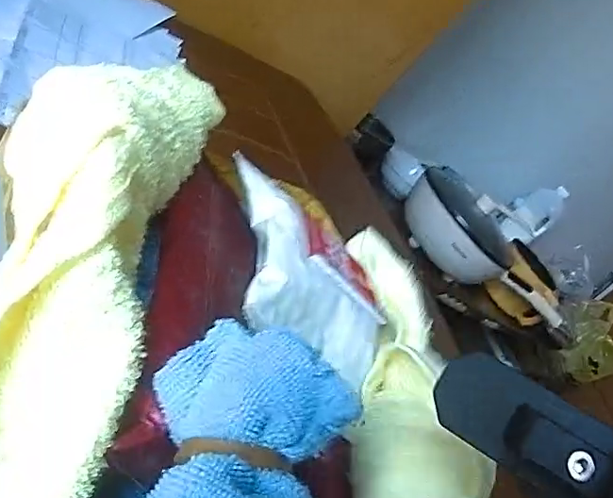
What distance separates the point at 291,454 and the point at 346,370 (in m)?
0.07

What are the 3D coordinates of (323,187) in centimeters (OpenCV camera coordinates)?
(1.5, -5.2, 48.6)

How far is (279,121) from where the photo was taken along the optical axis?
1.752 ft

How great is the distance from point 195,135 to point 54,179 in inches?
2.82

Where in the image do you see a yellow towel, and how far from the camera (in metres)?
(57, 341), 0.122 metres

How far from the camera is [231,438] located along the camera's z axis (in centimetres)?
11.4

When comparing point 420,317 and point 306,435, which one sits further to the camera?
point 420,317

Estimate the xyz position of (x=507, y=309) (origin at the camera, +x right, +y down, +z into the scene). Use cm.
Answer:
(48.6, 13.0, 134.3)

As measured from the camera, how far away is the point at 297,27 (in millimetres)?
655

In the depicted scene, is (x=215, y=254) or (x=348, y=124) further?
(x=348, y=124)

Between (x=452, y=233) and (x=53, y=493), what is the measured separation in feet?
3.58

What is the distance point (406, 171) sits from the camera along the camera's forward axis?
4.381 ft

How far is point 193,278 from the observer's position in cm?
17.2

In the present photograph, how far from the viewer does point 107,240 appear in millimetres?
135

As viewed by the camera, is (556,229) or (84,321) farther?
(556,229)

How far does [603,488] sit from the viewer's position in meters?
0.09

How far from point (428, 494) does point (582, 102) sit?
185.2 centimetres

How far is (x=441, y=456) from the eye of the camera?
15.4cm
